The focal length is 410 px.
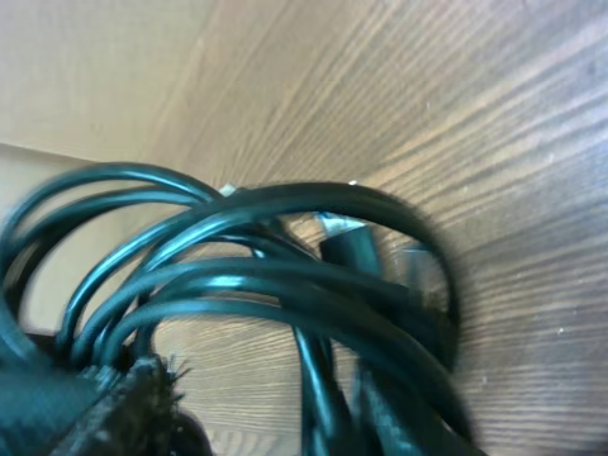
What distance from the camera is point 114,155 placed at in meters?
0.850

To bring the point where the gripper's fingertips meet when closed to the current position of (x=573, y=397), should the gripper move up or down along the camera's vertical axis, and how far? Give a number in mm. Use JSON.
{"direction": "down", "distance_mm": 32}

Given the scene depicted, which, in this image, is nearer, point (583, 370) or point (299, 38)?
point (583, 370)

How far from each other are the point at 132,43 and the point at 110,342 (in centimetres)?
61.6

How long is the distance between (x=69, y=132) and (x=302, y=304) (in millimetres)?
836

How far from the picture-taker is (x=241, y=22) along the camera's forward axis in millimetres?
470

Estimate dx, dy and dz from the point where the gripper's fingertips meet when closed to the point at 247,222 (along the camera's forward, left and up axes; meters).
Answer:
(0.008, 0.005, 0.036)

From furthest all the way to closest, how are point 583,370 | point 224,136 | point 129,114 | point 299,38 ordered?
point 129,114 → point 224,136 → point 299,38 → point 583,370

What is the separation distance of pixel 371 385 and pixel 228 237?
49mm

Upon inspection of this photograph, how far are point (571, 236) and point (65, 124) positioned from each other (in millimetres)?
820

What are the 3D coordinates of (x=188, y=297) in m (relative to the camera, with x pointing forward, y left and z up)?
(0.097, 0.028, -0.017)

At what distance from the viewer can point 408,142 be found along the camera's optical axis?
25.1 cm

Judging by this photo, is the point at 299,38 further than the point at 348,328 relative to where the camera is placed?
Yes

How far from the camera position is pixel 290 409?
327 millimetres

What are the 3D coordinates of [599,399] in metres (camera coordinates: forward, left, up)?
(0.165, -0.110, -0.065)

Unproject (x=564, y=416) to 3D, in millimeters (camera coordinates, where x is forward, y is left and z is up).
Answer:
(174, -103, -75)

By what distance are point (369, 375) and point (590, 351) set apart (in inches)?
5.05

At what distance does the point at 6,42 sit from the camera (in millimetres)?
556

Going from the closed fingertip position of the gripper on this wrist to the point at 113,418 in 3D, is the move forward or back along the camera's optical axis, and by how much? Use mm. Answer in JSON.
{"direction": "back", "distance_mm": 32}

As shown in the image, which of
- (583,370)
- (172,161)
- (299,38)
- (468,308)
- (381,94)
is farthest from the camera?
(172,161)

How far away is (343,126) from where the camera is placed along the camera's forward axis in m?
0.301

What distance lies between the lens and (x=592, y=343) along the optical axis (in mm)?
168

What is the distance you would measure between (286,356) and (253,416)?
0.081 m

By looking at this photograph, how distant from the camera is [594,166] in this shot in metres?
0.172

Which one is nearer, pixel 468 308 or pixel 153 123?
pixel 468 308

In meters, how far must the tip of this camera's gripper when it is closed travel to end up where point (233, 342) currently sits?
0.340

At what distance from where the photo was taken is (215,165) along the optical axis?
49.8cm
